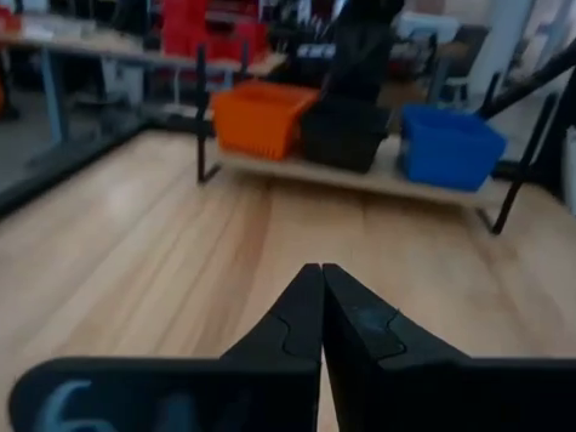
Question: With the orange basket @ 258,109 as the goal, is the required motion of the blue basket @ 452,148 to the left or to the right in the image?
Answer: Left

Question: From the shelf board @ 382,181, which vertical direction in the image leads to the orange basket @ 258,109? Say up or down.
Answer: Up

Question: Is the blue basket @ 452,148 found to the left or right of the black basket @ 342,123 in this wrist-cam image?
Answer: Right

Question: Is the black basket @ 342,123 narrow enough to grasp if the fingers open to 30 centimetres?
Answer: Yes

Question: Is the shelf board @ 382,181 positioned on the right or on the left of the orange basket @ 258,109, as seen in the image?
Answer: Right

